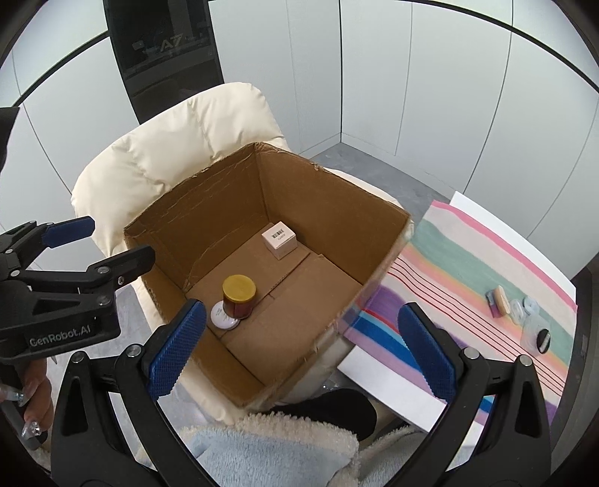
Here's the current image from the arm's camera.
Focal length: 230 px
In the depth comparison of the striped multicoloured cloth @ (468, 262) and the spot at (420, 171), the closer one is the striped multicoloured cloth @ (468, 262).
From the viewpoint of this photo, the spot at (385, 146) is one hundred twenty-six centimetres away.
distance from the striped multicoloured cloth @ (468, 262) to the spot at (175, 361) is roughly fifty-one centimetres
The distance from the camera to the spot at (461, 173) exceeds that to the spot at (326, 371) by sixty centimetres.
